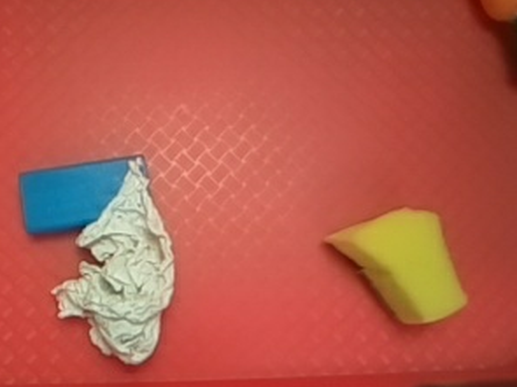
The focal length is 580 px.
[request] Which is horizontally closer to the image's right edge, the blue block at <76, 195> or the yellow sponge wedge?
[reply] the yellow sponge wedge
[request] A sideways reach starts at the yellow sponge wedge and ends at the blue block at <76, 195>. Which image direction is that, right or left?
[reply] left
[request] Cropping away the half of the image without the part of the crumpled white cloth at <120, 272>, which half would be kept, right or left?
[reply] left
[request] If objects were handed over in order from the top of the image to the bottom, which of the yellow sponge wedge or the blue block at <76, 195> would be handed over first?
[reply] the blue block
